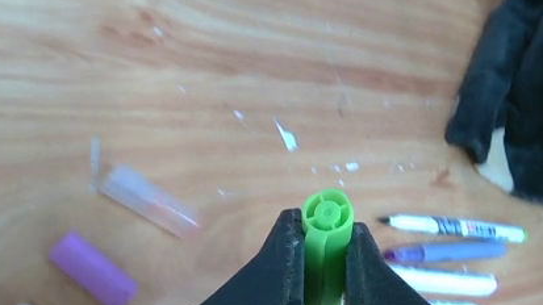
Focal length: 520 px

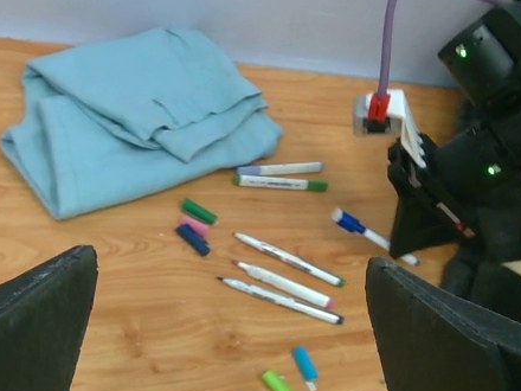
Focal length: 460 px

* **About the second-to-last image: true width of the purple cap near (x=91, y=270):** 0.5 inches.
